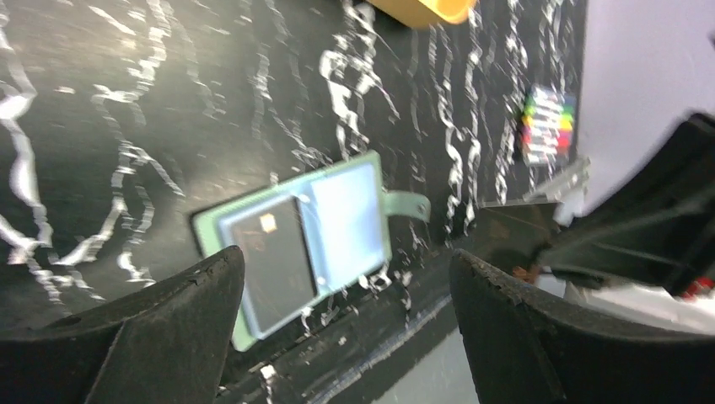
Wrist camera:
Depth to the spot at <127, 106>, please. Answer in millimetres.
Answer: 189 mm.
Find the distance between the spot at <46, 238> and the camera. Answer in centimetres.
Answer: 17.7 cm or so.
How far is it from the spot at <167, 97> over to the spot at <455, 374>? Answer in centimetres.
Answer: I get 47.8 cm.
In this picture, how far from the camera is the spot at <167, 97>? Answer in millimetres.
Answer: Depth: 201 mm.
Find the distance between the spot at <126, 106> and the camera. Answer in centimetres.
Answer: Depth: 18.9 cm.
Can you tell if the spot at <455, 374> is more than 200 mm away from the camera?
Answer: Yes.
